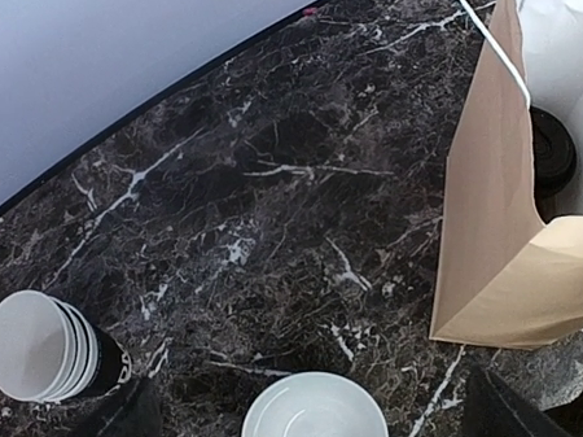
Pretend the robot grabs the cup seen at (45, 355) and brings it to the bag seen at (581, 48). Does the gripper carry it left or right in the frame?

right

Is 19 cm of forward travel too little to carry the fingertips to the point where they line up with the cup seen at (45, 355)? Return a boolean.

false

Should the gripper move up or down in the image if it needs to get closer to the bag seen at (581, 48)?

up

